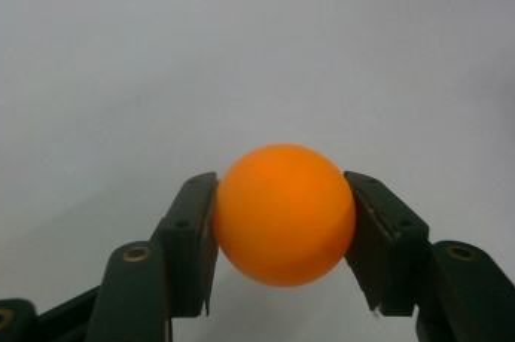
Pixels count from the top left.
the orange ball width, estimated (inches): 1.4
